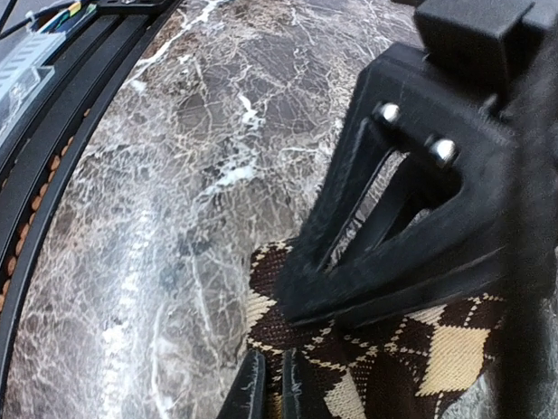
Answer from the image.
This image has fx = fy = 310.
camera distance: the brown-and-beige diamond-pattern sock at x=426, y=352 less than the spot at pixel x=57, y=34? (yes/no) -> Yes.
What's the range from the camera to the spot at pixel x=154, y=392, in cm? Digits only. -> 9.0
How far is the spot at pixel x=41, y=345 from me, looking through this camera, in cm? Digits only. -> 8.6
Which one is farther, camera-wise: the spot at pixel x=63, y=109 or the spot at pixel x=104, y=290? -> spot at pixel x=63, y=109
